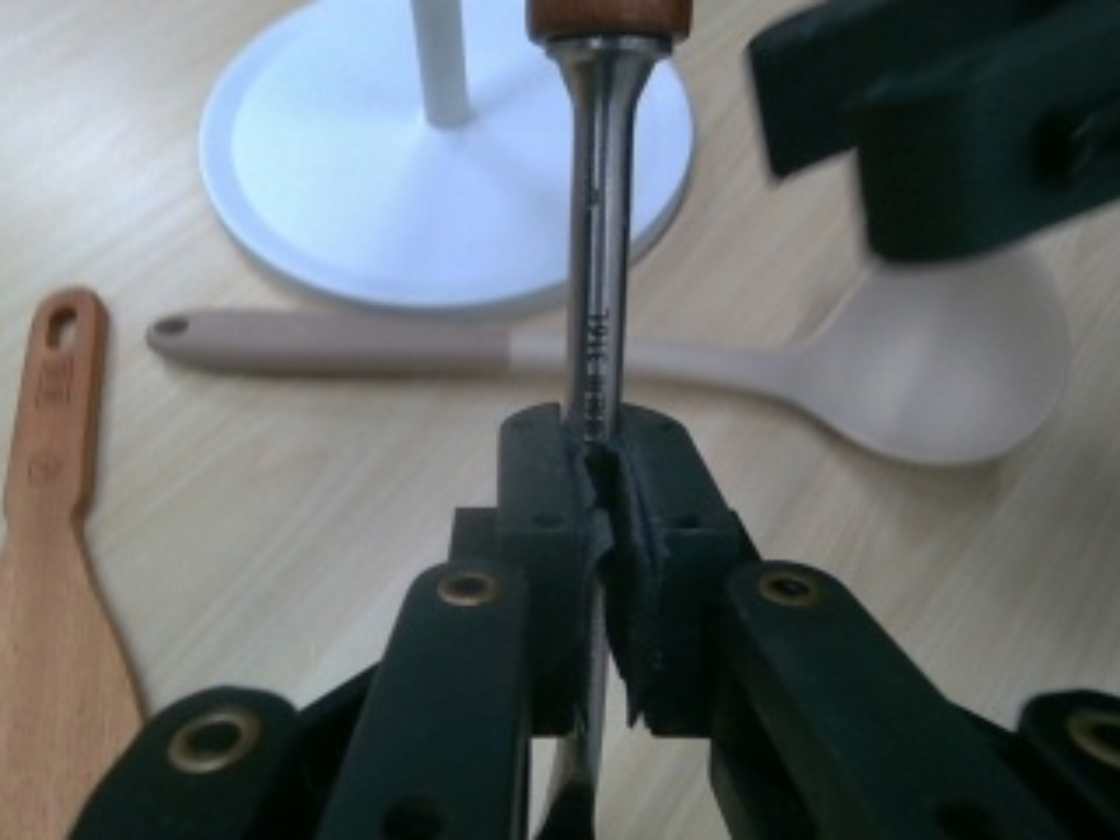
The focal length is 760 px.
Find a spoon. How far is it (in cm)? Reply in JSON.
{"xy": [929, 369], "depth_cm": 27.3}
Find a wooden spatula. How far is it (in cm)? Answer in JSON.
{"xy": [22, 722], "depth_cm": 20.8}
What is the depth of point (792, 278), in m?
0.295
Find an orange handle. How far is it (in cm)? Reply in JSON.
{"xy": [47, 488], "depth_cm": 24.1}
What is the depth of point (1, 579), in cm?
22.8
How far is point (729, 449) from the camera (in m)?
0.257
